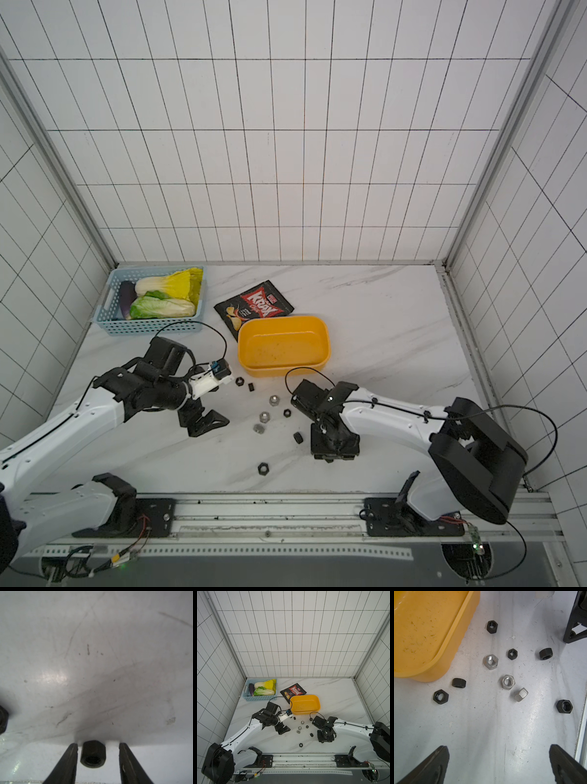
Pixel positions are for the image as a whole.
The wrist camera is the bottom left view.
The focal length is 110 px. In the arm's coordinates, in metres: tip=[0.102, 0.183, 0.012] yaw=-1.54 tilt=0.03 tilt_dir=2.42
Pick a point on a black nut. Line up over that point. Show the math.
Black nut: at (93, 755)
Going straight down, the gripper lands at: (99, 749)
Error right in the image ≈ -0.005 m
Error up in the image ≈ -0.001 m
Image right, in the arm's axes = (cos(yaw), sin(yaw)) = (cos(-1.54), sin(-1.54)) = (0.031, -1.000)
Image up, in the arm's axes = (-sin(yaw), cos(yaw)) = (1.000, 0.031)
Move = error right × image right + error up × image up = -0.005 × (0.031, -1.000) + (-0.001) × (1.000, 0.031) = (-0.001, 0.005) m
Target = tip + move = (0.102, 0.183) + (-0.001, 0.005) = (0.101, 0.188) m
Length of the move = √((-0.001)² + 0.005²) = 0.005 m
Lined up before moving (within 0.02 m)? 0.005 < 0.02, so yes
